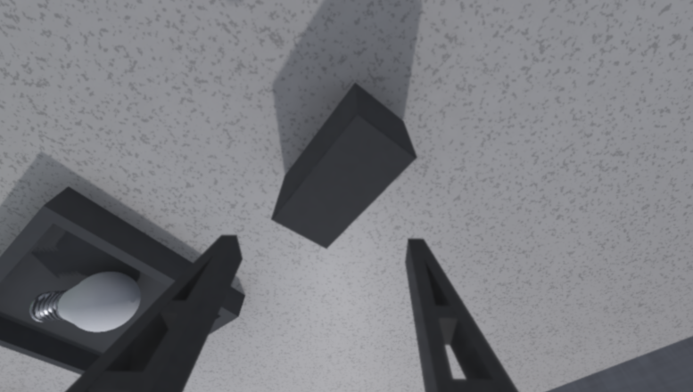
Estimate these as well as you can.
(1) The tray near column 67, row 270 and pixel column 577, row 378: how much farther off is the second one (millimetres)? Digits only.
Solution: 71
(2) What's the front-to-back distance from the block near column 343, row 168 to the bulb near column 91, row 302, relative to the camera (millimetres)? Digits only.
Solution: 44
(3) Okay, pixel column 85, row 204 versus pixel column 387, row 291: which one's closer to the camera?
Solution: pixel column 85, row 204
(4) Pixel column 398, row 159 vs pixel column 255, row 100, which is nearer the lens?
Solution: pixel column 398, row 159
(5) Find the distance between pixel column 356, row 76 and the camera. Report lengths in millimetres. Digits only.
Solution: 109
(6) Estimate how far from the lens pixel column 304, row 107 is. Report lengths in millimetres. Digits only.
Solution: 115
(7) Roughly how far is pixel column 387, row 291 from the block near column 343, row 168 in the actual scene (millimetres)? Digits only.
Solution: 101
